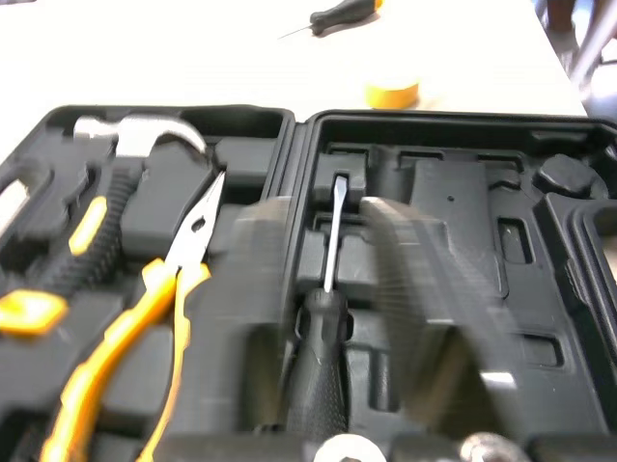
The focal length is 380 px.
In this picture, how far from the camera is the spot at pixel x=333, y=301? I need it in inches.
The spot at pixel x=333, y=301 sits about 7.0 in away.
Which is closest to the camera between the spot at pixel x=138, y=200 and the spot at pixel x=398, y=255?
The spot at pixel x=398, y=255 sits closer.
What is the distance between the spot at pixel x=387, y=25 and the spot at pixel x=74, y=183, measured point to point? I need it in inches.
Approximately 12.5 in.
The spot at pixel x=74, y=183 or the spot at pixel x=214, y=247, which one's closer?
That would be the spot at pixel x=214, y=247.
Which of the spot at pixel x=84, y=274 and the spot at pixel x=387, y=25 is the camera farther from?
The spot at pixel x=387, y=25 is farther.
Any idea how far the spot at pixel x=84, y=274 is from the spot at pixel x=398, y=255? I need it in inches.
approx 7.0 in
